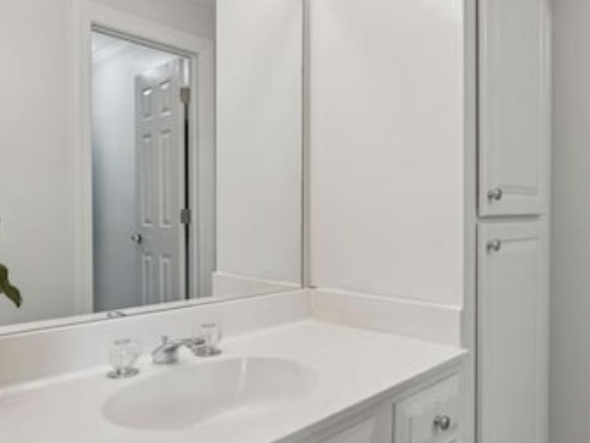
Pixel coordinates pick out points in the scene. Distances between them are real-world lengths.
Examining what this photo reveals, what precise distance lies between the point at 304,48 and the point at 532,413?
1.36 metres

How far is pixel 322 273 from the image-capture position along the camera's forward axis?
146cm

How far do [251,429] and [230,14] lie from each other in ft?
3.66

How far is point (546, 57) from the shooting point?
1497mm

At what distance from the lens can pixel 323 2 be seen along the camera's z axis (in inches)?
57.4

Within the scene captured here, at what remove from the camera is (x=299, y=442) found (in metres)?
0.73

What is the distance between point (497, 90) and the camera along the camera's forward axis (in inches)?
48.3

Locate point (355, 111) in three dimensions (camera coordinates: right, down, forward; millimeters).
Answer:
(180, -312, 1360)

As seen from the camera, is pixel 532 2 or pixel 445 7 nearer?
pixel 445 7

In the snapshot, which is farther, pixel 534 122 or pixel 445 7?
pixel 534 122

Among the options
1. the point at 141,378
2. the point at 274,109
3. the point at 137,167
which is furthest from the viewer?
the point at 274,109

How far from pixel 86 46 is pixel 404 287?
37.0 inches

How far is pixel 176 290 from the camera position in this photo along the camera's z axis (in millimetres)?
1253

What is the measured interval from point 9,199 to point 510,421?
1.36 metres

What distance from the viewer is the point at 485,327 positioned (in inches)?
46.2

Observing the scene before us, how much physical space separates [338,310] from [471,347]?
410mm

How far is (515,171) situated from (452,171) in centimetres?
31

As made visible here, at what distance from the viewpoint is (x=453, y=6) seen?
3.68 ft

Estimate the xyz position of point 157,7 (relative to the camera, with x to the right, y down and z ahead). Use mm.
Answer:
(-335, -532, 1258)

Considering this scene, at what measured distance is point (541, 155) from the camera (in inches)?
57.6

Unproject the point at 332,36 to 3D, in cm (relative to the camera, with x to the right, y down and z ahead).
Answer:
(12, -55, 143)

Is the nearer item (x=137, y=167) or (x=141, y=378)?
(x=141, y=378)

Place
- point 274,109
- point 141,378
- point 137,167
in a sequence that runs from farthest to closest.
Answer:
point 274,109 > point 137,167 > point 141,378
